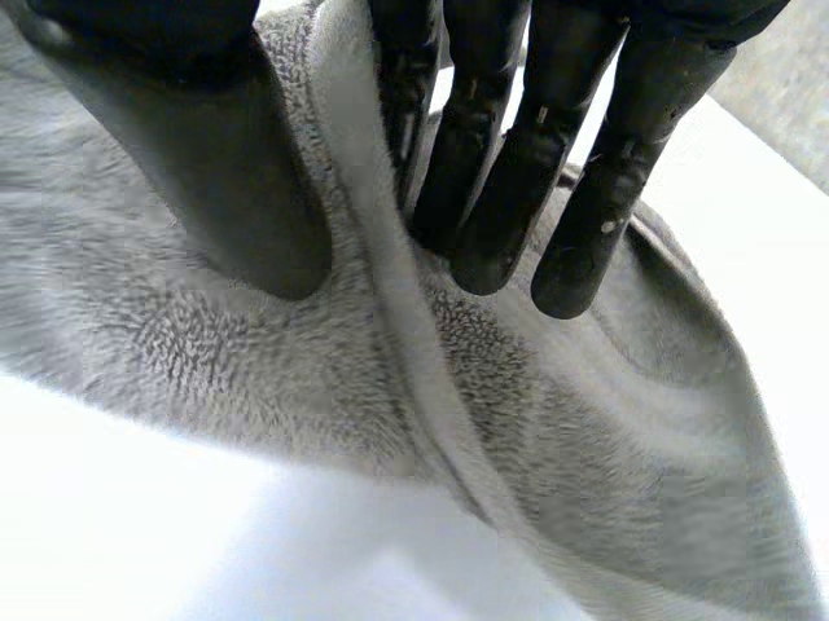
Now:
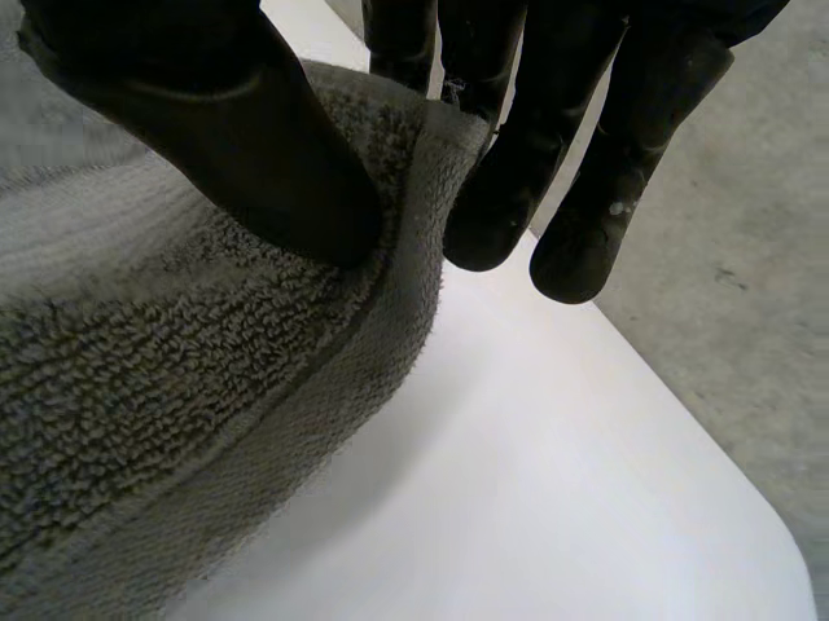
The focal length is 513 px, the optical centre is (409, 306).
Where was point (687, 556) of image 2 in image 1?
out of view
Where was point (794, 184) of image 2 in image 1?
out of view
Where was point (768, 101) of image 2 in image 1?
out of view
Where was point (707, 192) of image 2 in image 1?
out of view
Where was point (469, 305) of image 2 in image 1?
[825, 307]
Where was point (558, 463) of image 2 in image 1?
out of view
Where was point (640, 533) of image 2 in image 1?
out of view
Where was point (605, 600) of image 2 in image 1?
out of view
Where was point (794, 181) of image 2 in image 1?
out of view
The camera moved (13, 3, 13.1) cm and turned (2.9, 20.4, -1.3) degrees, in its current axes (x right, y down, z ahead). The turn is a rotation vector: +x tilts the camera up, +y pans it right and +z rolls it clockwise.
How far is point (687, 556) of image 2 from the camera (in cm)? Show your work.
In image 1: out of view, so can't triangulate
Depth ≈ 34.2 cm
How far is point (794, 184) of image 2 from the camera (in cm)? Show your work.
In image 1: out of view, so can't triangulate
Depth ≈ 40.8 cm
